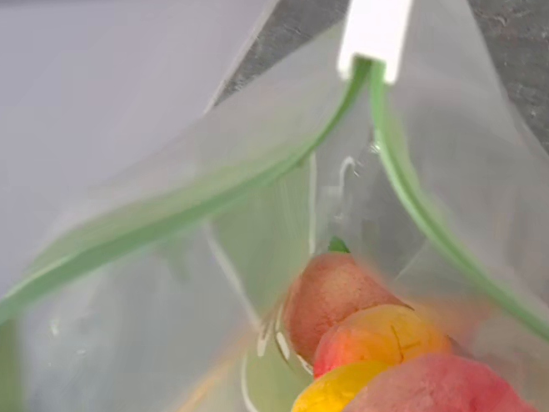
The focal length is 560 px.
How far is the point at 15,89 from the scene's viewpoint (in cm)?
55.9

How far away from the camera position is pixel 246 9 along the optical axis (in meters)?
0.629

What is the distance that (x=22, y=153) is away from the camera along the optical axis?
58.4 cm

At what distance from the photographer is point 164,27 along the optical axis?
598 millimetres

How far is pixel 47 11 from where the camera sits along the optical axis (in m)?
0.547

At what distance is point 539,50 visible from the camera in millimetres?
363

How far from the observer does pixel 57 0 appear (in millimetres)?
547

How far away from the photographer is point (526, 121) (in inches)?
13.89
